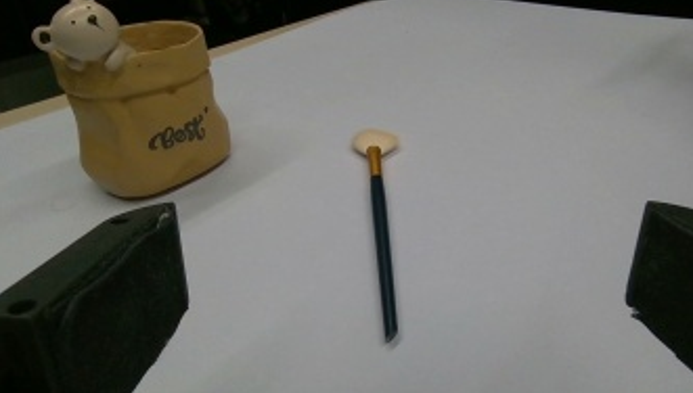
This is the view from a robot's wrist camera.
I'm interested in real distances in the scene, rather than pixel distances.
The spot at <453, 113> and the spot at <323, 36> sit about 234 mm from each other.
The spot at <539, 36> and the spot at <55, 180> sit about 446 mm from each other.
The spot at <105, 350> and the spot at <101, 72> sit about 192 mm from each other.
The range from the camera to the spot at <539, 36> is 466 mm.
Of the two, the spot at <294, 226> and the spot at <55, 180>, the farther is the spot at <55, 180>.
